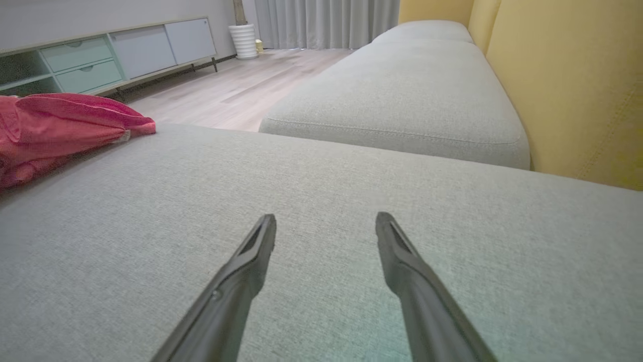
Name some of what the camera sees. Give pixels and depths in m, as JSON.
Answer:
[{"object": "low sideboard", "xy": [101, 56], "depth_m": 1.666}, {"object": "garment", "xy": [61, 120], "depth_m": 0.319}, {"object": "yellow backrest", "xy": [567, 75], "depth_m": 0.387}]

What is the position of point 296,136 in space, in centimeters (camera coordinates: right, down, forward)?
(-5.5, -13.9, 52.8)

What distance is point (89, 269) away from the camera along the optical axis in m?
0.187

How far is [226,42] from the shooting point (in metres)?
3.094

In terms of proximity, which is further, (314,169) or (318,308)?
(314,169)

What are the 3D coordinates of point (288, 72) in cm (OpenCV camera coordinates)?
(-32.4, -125.5, 240.5)

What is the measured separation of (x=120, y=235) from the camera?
8.38 inches

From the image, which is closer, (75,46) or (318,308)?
(318,308)

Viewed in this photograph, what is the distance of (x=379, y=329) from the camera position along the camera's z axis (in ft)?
0.453

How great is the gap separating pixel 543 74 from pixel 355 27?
11.211 ft

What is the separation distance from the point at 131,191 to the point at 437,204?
0.314 m

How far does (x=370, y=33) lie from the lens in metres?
3.197

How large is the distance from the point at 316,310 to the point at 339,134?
39.9 cm

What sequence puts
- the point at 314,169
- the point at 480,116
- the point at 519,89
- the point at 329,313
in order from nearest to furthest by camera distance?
the point at 329,313
the point at 314,169
the point at 480,116
the point at 519,89

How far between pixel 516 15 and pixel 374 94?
0.660m

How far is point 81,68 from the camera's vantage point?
158.0 cm

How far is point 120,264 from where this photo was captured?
188 millimetres

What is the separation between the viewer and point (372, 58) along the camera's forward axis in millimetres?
804
